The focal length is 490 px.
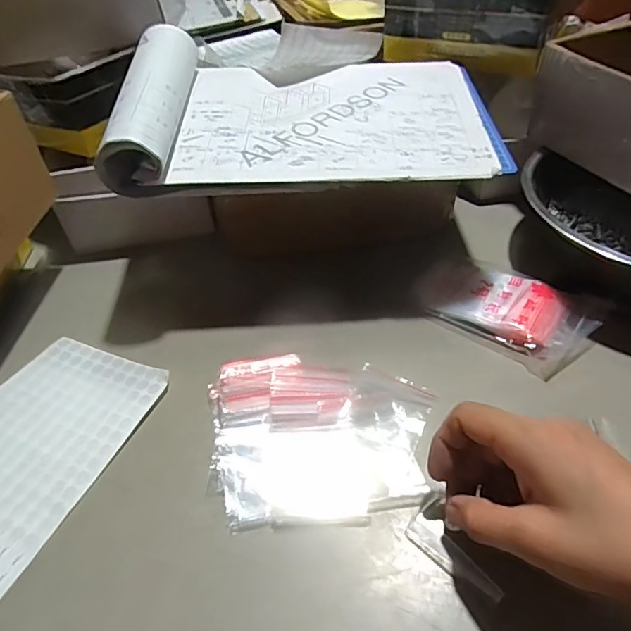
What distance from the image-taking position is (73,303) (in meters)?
0.495

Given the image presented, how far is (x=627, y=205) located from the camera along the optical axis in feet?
1.703

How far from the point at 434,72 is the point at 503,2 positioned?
8.7cm

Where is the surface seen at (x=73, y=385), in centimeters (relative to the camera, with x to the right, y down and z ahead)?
(-20.0, 5.8, 40.9)

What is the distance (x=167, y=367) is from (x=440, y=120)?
0.323 metres

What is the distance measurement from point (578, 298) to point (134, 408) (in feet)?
1.250

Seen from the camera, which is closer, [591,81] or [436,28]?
[591,81]

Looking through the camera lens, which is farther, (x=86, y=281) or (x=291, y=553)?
(x=86, y=281)

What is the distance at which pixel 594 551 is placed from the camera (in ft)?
0.710

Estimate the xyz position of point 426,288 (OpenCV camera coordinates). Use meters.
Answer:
(0.103, -0.025, 0.460)

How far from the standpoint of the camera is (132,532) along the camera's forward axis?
0.319 metres

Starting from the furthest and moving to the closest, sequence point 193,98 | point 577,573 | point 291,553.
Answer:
point 193,98 > point 291,553 > point 577,573

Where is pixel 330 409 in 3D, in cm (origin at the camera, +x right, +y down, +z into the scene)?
(1.1, 6.9, 36.3)

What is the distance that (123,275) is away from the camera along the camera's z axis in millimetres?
521

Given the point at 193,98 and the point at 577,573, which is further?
the point at 193,98

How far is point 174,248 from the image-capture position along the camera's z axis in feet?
1.785

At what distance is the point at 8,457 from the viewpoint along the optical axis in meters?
0.363

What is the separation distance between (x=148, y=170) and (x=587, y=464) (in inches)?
13.93

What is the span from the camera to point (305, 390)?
37.1 cm

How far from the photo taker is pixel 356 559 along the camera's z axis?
0.299 meters

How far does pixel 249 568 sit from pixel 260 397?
0.370 ft

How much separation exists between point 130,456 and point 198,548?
0.088m

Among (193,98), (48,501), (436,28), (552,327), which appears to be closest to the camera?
(48,501)
